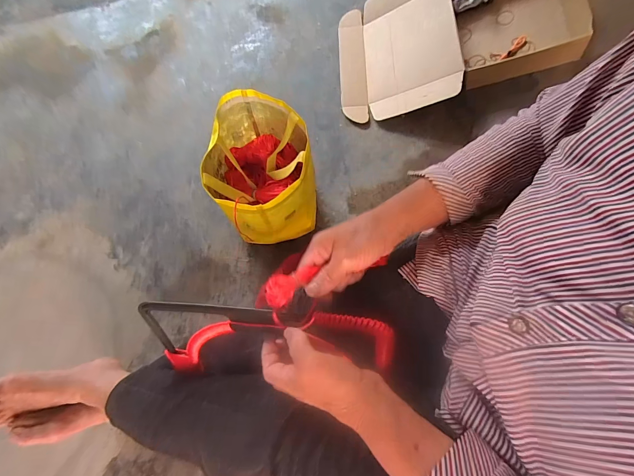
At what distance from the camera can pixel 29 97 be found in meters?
1.022

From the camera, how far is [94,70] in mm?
1019

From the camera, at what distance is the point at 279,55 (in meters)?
1.009

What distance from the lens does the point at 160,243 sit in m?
0.830

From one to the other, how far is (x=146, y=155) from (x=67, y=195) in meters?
0.248

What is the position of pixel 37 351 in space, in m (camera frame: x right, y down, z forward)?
(-0.633, 0.258, 0.721)

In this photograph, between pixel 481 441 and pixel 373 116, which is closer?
pixel 481 441

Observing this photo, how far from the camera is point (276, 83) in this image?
96.0cm

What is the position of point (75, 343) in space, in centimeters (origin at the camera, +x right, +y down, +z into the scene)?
(-55.3, 24.0, 72.7)

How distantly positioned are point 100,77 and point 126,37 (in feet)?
0.617

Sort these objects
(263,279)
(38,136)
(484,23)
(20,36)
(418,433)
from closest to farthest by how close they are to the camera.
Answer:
(418,433) → (263,279) → (484,23) → (38,136) → (20,36)

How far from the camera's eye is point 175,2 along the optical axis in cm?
113.3

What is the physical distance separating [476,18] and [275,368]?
1055 millimetres

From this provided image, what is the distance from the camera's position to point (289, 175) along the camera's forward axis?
2.235 ft

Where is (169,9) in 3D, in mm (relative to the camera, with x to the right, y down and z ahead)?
(-522, -810, 1124)

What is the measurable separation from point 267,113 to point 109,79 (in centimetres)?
66.5

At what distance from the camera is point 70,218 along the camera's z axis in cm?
90.2

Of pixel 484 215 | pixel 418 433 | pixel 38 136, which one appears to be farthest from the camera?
pixel 38 136

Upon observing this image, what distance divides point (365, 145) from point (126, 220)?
693 mm

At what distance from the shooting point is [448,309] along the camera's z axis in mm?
344

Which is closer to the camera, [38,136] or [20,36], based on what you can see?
[38,136]

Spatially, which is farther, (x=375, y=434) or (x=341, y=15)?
(x=341, y=15)

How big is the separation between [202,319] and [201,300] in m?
0.053
